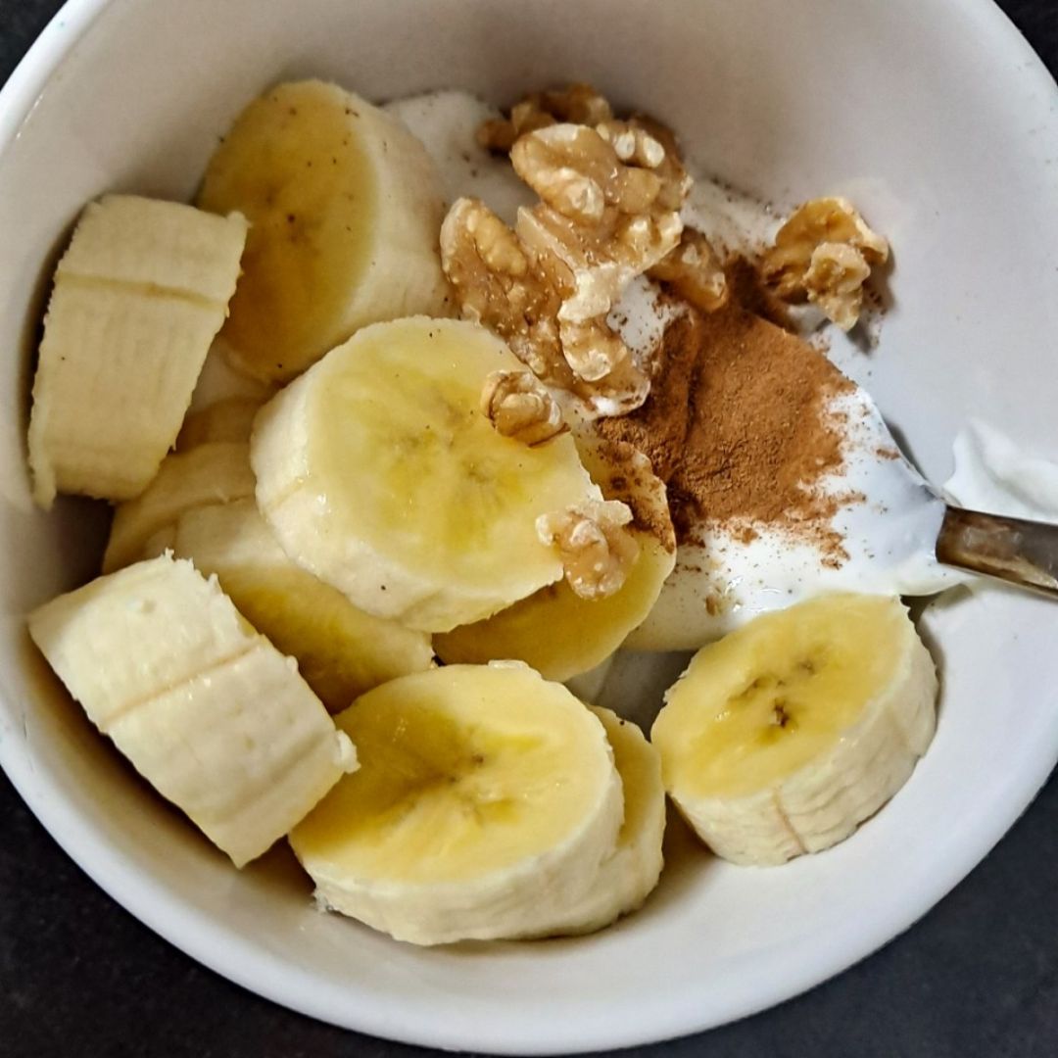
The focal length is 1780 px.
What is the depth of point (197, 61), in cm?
16.2
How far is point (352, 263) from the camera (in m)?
0.169
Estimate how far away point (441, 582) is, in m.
0.161
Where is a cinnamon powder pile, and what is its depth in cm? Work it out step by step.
Pixel: (741, 428)
Opposite edges: (682, 316), (828, 562)
Size in pixels = √((828 − 682)² + (562 − 316)²) = 286 px
Real size ≈ 2.9 cm
Depth = focal length × real size ÷ size in pixels = 1780 × 2.9 ÷ 286 = 18.0 cm
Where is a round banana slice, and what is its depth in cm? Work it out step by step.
Pixel: (412, 478)
Opposite edges: (295, 380), (550, 583)
Size in pixels = √((550 − 295)² + (583 − 380)²) = 326 px
Real size ≈ 3.0 cm
Depth = focal length × real size ÷ size in pixels = 1780 × 3.0 ÷ 326 = 16.4 cm
